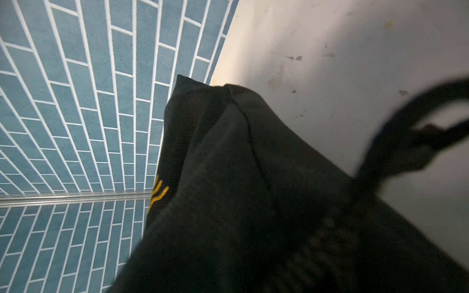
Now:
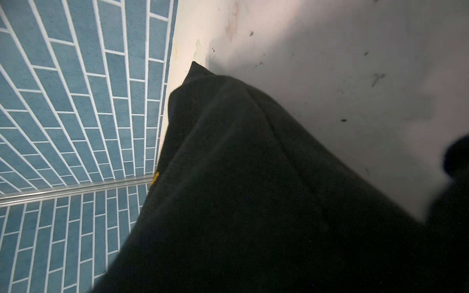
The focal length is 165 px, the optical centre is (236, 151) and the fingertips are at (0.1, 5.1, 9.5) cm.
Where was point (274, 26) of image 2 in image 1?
[316, 90]
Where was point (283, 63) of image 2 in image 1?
[323, 119]
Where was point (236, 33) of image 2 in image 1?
[278, 88]
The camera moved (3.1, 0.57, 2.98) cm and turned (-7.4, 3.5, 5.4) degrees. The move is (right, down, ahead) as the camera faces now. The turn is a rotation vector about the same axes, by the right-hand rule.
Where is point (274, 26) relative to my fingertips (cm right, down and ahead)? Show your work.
Match in image 1: (316, 90)
Lens distortion: small
Corrected for the turn = (316, 90) rotated by (7.4, -3.5, -5.4) degrees = (301, 59)
Parallax in y = 59 - 26 = 33 px
Pixels from centre = 59 - 151 = -92 px
Depth = (focal length * move down - pixels from centre * move ahead) / parallax = (165 * 0.57 - (-92) * 2.98) / 33 = (94.05 - (-274.16)) / 33 = 368.21 / 33 = 11.2 cm
Right of the camera ≈ 2.6 cm
Down from the camera ≈ -8.0 cm
From the fingertips = (right, down, depth) - fingertips = (2.6, -8.0, 11.2) - (0.1, 5.1, 9.5) = (2.5, -13.1, 1.7) cm
If I closed now, would that point be between the fingertips? no
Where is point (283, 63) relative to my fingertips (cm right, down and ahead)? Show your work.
Match in image 1: (323, 119)
Lens distortion: small, but non-square pixels can throw off triangulation
Depth ≈ 11.5 cm
Right of the camera ≈ 3.3 cm
Down from the camera ≈ -5.8 cm
From the fingertips = (right, down, depth) - fingertips = (3.3, -5.8, 11.5) - (0.1, 5.1, 9.5) = (3.2, -10.9, 2.0) cm
If I closed now, would that point be between the fingertips? no
